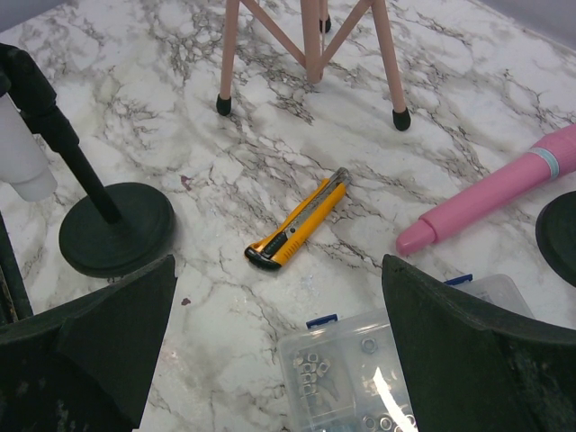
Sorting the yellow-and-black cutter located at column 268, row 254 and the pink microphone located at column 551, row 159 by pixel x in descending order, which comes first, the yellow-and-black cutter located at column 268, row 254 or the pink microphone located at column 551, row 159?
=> The pink microphone.
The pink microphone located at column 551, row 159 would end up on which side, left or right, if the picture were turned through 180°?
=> Left.
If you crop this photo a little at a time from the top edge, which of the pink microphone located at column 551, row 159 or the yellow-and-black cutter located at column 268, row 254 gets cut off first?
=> The pink microphone.
